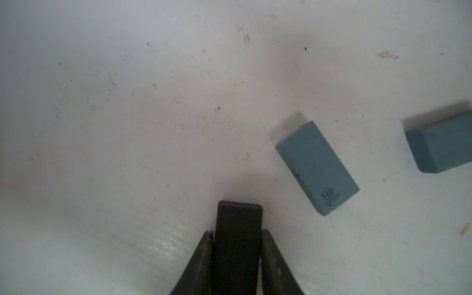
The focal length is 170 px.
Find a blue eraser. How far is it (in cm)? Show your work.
Pixel: (322, 175)
Endpoints: (298, 181), (336, 155)
Span in pixels = √((336 − 298)² + (181 − 155)²) = 46 px
Real span ≈ 2.5 cm
Distance from the camera = focal length × real span / span in pixels = 170 × 2.5 / 46 = 9.2 cm
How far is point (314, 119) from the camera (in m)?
0.101
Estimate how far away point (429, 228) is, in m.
0.094
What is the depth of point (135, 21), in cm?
10.8
